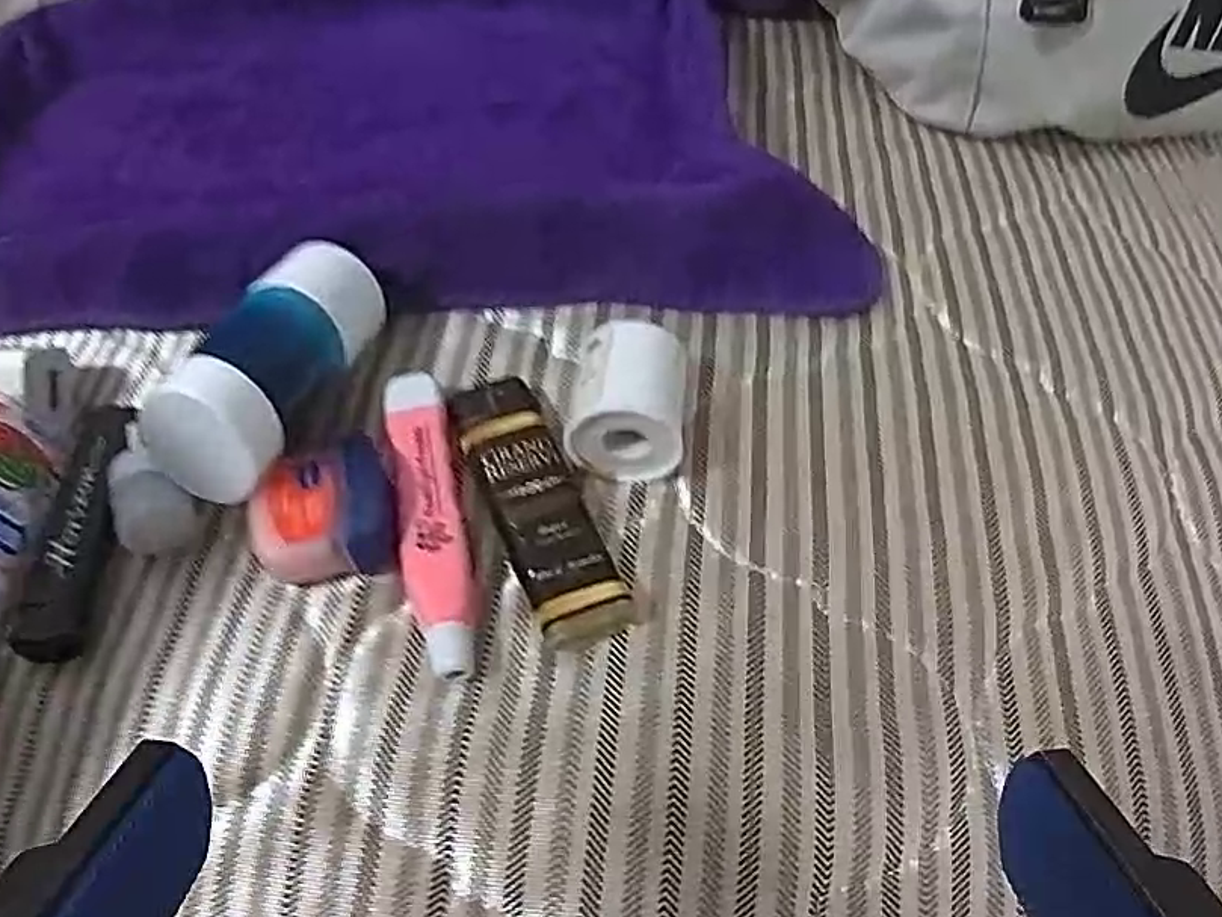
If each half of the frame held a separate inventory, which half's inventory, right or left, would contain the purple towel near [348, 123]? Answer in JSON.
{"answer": "left"}
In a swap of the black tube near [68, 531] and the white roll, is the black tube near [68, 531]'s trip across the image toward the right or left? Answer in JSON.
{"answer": "right"}
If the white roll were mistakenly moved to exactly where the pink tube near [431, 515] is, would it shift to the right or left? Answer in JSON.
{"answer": "left"}
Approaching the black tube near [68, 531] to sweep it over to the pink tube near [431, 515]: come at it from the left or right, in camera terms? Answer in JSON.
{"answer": "left"}
